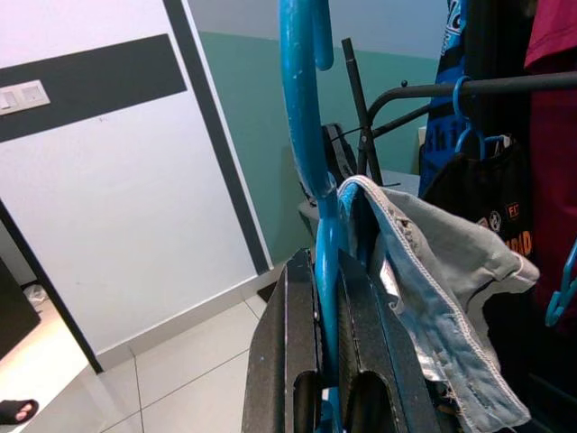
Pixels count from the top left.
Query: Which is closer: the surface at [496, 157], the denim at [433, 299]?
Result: denim at [433, 299]
